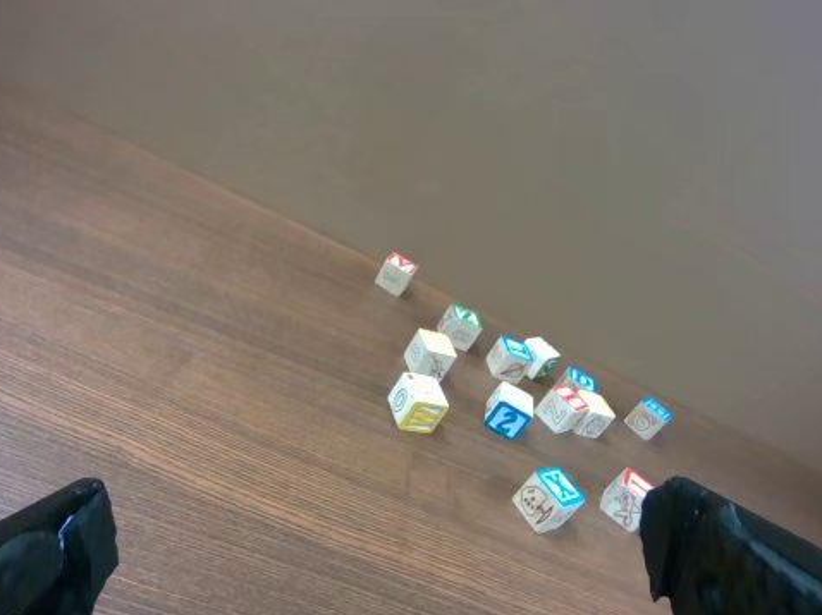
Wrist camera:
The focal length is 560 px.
<question>What's the blue-faced cube located at (549, 497)'s width?</question>
<answer>4.2 cm</answer>
<question>Give me the range from the camera to the blue-faced cube located at (549, 497).</question>
<answer>37.3 cm</answer>
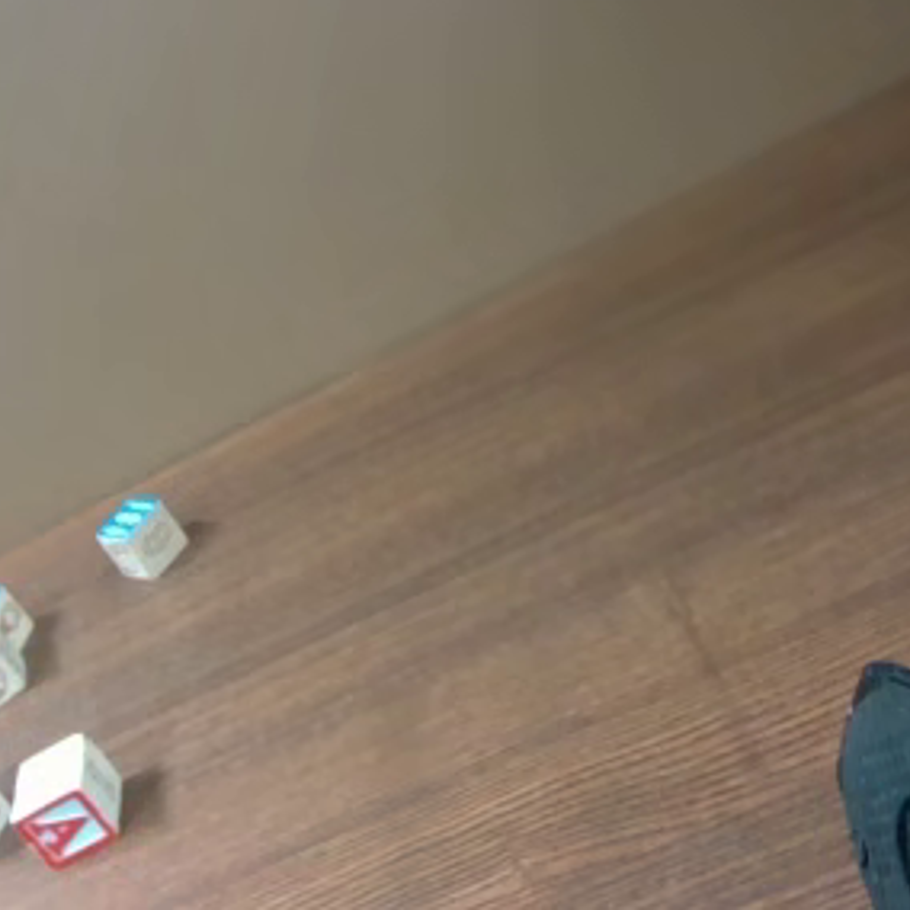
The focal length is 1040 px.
<question>What's the red-faced cube located at (72, 793)'s width?</question>
<answer>3.9 cm</answer>
<question>Give me the range from the camera to the blue-faced cube located at (142, 539).</question>
<answer>54.0 cm</answer>
